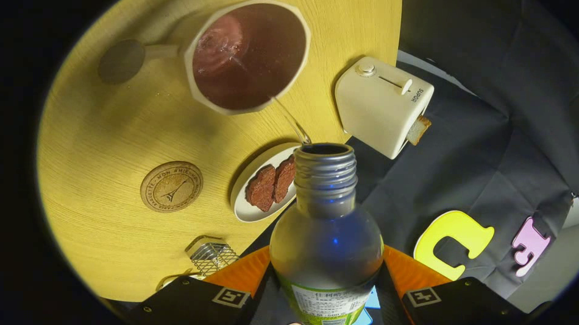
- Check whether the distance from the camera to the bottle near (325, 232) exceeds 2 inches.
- Yes
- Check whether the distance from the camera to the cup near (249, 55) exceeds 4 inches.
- Yes
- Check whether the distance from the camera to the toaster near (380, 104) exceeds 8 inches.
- Yes
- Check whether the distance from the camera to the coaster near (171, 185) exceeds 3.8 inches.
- Yes
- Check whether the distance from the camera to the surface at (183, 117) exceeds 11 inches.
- No
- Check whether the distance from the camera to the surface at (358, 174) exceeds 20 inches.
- Yes
